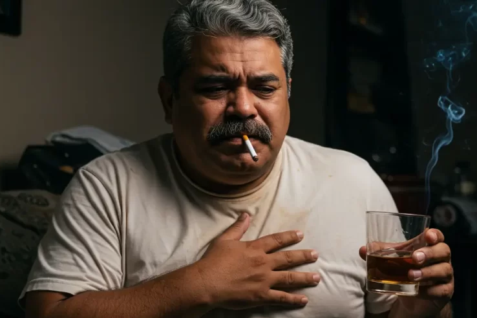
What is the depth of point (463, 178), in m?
2.725
